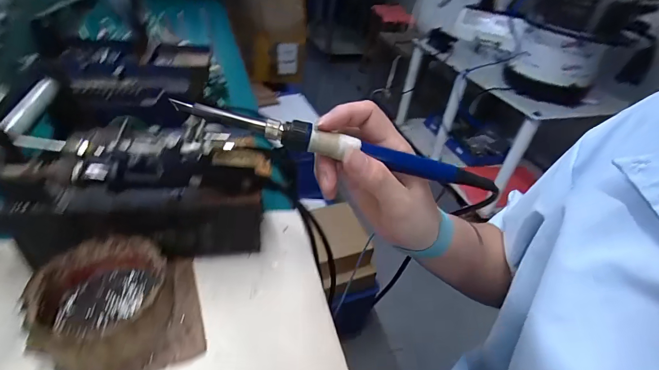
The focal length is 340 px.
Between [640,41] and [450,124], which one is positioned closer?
[640,41]

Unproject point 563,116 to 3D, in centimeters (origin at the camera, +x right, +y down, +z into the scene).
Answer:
(77.1, -22.5, 113.4)

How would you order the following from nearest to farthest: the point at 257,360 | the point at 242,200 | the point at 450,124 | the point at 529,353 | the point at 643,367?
the point at 643,367 → the point at 529,353 → the point at 257,360 → the point at 242,200 → the point at 450,124

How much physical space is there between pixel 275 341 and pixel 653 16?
1.431m

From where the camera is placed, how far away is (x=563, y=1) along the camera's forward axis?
1058mm

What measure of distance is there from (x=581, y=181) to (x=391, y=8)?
2442 millimetres

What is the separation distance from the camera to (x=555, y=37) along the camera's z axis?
1.109m

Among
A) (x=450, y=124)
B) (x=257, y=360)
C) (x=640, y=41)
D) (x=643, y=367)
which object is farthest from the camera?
(x=450, y=124)

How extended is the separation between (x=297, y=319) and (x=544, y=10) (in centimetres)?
129.4

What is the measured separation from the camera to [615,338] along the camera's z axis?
0.184 metres

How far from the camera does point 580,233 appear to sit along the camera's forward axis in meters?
0.209

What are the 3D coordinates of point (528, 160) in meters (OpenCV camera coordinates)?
(0.714, -0.086, 1.235)

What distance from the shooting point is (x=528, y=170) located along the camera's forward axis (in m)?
1.248

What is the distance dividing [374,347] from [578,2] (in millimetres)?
1154

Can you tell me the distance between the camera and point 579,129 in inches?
47.36

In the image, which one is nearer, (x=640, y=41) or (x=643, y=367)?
(x=643, y=367)

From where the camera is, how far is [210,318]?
266 mm

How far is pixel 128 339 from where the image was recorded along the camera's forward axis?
0.220 metres

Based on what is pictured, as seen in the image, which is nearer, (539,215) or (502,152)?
(539,215)

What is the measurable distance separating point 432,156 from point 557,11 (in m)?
0.746

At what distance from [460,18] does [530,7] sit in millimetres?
525

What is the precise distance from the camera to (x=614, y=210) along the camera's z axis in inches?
7.71

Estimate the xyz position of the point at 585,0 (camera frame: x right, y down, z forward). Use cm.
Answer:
(75.2, -54.3, 101.2)
